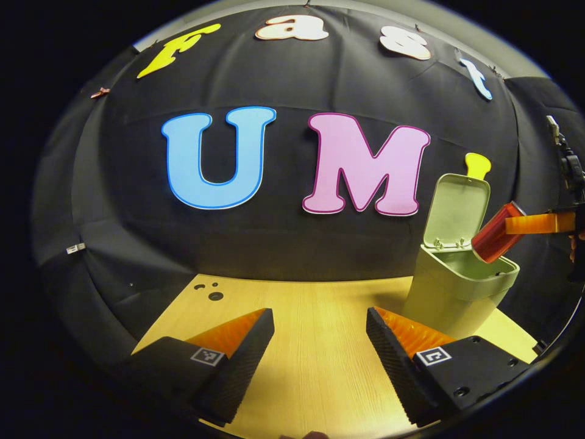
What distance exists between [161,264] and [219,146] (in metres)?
0.512

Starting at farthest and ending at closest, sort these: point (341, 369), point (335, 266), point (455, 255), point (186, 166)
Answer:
1. point (335, 266)
2. point (186, 166)
3. point (455, 255)
4. point (341, 369)

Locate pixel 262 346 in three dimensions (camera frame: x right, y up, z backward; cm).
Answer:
(-2.5, -10.1, -11.0)

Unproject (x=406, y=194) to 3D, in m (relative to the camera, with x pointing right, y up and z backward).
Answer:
(0.319, 0.085, -0.481)

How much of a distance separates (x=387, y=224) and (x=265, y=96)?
53.7 centimetres

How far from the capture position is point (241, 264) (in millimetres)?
614

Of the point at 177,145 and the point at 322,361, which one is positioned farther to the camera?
the point at 177,145

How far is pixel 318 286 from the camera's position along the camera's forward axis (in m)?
0.634

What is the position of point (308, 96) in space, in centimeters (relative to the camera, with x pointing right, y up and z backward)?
(2.9, 35.9, -40.7)

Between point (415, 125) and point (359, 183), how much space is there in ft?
0.893

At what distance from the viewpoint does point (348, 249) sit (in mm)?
565

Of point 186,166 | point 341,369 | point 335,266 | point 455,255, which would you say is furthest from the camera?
point 335,266

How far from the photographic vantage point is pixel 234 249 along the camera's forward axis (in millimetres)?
576

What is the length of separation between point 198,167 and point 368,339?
66.8 cm

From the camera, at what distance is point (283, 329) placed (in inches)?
17.08

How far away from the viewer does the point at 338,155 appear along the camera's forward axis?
17.99 inches

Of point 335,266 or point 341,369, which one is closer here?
point 341,369

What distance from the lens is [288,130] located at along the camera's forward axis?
0.440 metres

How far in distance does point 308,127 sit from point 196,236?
0.470 m

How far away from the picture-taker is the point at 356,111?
0.415 meters

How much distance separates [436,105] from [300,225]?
0.617 meters

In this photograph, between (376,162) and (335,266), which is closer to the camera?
(376,162)

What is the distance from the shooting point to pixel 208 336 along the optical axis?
0.296ft
